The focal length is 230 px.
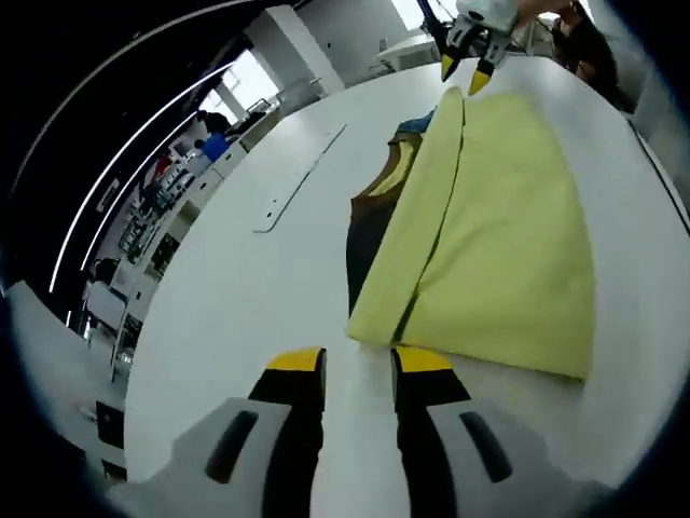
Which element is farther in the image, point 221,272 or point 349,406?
point 221,272

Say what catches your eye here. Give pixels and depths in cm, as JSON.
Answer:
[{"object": "yellow garment", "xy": [496, 237], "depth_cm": 14.3}, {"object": "white bench", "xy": [248, 291], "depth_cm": 25.5}, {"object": "long white strip", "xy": [297, 178], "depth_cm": 36.9}]

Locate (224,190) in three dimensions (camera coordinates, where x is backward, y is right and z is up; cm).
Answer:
(-65.7, -44.3, 20.9)

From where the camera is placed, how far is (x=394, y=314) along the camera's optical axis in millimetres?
139

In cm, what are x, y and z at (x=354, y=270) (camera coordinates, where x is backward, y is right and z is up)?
(-18.5, -0.1, -1.4)

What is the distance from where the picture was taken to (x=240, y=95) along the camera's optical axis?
4.231 m

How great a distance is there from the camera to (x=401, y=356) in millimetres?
99

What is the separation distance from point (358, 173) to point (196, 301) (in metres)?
0.343

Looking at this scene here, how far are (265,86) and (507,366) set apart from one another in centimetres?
591.6

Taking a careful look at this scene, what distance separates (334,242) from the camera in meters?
0.227

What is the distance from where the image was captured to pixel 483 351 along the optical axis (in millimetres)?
109

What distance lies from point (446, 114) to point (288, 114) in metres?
2.785

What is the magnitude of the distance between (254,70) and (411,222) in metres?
5.953

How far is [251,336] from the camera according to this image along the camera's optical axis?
209 mm

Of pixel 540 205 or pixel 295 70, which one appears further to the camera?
pixel 295 70

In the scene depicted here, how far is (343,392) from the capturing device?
0.136 meters

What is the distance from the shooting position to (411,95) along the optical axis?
0.388 m
